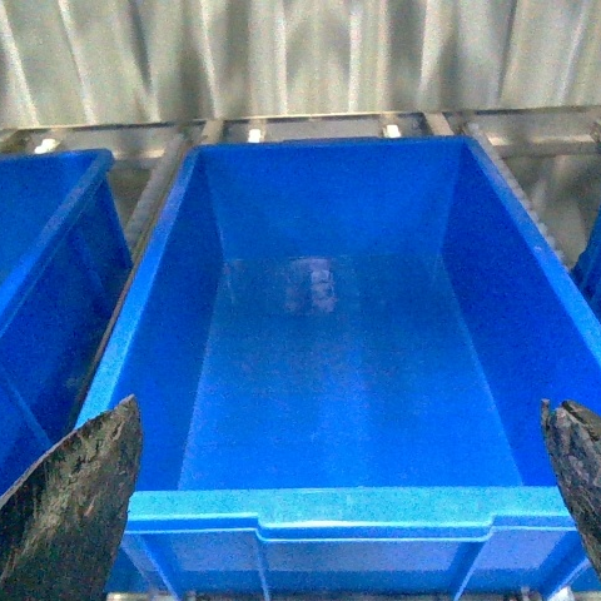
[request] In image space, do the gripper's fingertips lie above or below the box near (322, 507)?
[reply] above
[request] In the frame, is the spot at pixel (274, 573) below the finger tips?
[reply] yes
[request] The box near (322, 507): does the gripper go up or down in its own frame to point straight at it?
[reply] down
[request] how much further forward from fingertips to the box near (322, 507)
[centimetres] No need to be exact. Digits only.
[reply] 9
